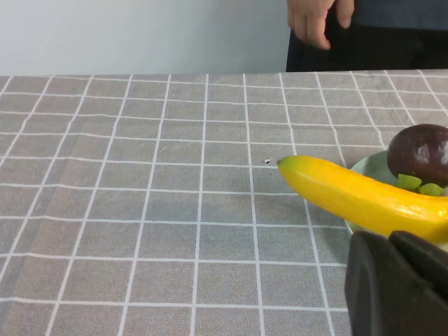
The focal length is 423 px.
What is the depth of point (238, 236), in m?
0.356
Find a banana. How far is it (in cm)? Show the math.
Pixel: (350, 199)
Edge pixels: (356, 223), (369, 178)
Size in pixels = √((369 − 356)² + (223 − 178)²) = 47 px
Physical size ≈ 3.8 cm
Depth = focal length × physical size / size in pixels = 423 × 3.8 / 47 = 34.2 cm
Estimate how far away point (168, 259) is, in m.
0.335
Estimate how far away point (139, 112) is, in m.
0.486
